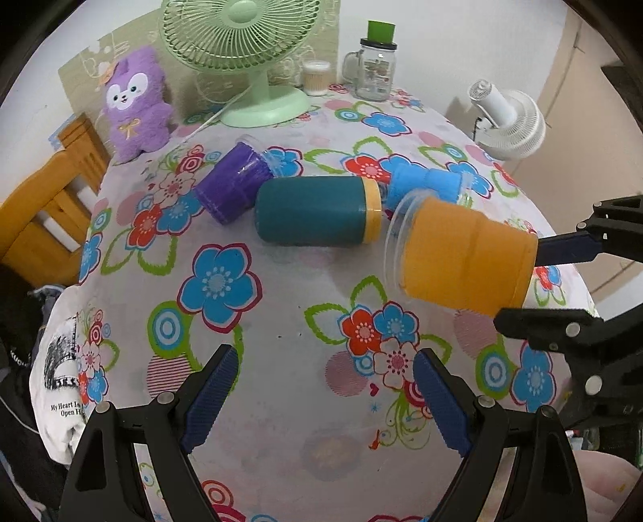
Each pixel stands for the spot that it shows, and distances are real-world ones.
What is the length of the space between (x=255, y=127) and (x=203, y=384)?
0.41 m

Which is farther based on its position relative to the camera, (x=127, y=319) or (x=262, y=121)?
(x=262, y=121)

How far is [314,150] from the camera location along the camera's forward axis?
12.38 inches

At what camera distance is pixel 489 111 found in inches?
19.08

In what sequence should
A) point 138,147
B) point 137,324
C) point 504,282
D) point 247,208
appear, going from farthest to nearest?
point 138,147
point 247,208
point 137,324
point 504,282

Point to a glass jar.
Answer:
(376, 68)

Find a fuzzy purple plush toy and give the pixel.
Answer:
(137, 105)

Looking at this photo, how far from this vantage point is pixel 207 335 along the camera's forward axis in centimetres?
19.8

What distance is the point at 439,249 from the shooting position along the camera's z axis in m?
0.12

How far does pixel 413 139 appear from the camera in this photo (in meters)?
0.34

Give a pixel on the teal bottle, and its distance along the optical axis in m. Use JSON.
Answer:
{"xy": [318, 215], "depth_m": 0.201}

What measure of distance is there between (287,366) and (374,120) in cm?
41.3

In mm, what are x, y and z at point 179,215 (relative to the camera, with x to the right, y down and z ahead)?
(-177, -79, 259)

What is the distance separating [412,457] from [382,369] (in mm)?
85

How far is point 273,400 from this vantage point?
0.18 metres

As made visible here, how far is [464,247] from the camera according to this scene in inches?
4.24

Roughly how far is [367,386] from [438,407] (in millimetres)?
109

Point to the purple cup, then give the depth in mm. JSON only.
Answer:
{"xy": [233, 189], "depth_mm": 214}

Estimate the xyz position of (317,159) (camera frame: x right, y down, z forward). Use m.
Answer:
(-0.009, -0.161, 0.304)

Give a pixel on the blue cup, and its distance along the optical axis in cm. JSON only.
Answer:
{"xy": [425, 184], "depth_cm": 21.2}

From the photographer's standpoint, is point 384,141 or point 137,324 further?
point 384,141

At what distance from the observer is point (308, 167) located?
0.30m

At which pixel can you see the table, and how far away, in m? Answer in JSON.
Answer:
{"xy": [281, 321], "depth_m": 0.207}
